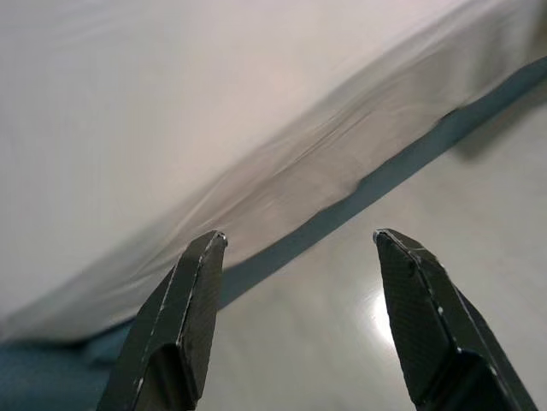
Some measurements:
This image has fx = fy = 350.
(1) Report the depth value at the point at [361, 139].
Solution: 23 inches
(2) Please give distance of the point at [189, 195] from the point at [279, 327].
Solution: 17 inches
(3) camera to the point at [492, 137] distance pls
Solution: 36 inches
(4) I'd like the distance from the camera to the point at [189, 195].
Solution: 19 inches
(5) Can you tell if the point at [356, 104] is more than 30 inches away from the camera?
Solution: no
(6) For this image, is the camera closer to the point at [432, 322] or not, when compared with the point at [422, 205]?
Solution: yes
